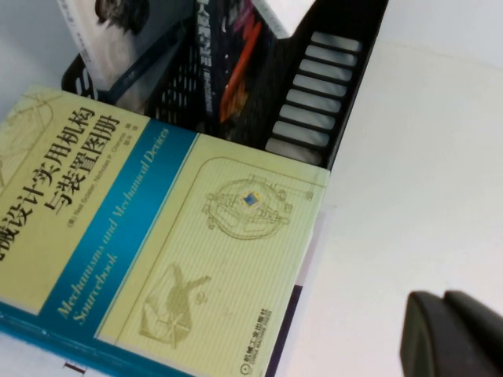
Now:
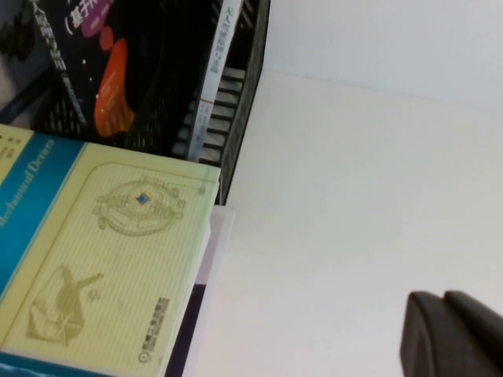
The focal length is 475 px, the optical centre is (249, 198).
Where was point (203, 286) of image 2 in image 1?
[299, 287]
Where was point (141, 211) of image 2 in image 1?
[248, 213]
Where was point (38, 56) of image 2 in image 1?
[151, 28]
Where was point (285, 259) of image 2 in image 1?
[385, 260]
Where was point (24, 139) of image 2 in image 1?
[141, 126]
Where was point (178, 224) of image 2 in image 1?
[284, 231]
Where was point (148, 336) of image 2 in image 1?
[250, 348]
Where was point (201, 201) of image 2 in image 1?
[308, 207]
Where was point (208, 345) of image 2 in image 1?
[300, 340]
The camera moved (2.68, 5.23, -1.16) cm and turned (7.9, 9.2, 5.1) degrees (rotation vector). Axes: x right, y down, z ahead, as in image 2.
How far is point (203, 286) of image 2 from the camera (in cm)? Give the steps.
Same point in image 1: (299, 287)
Lens distortion: small
Corrected for the turn = (299, 287) rotated by (-7.9, -9.2, -5.1) degrees = (234, 355)
Disparity in y = 355 - 286 = 69 px
Pixels from centre = 355 - 198 = 157 px
Depth = (focal length · move down - pixels from centre · move ahead) / disparity = (475 · 5.23 - 157 · (-1.16)) / 69 = (2484.25 - (-182.12)) / 69 = 2666.37 / 69 = 38.6 cm
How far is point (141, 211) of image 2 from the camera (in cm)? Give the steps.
Same point in image 1: (248, 213)
Lens distortion: small
Corrected for the turn = (248, 213) rotated by (-7.9, -9.2, -5.1) degrees = (175, 283)
Disparity in y = 283 - 211 = 72 px
Pixels from centre = 283 - 198 = 85 px
Depth = (focal length · move down - pixels from centre · move ahead) / disparity = (475 · 5.23 - 85 · (-1.16)) / 72 = (2484.25 - (-98.6)) / 72 = 2582.85 / 72 = 35.9 cm
